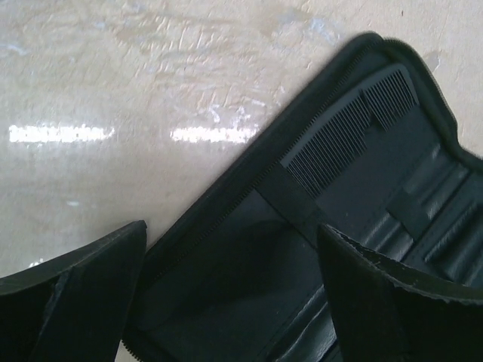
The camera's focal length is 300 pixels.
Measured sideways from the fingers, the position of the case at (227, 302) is 0.2 centimetres left.
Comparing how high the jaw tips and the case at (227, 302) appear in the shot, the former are higher.
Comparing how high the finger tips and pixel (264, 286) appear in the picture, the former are higher.
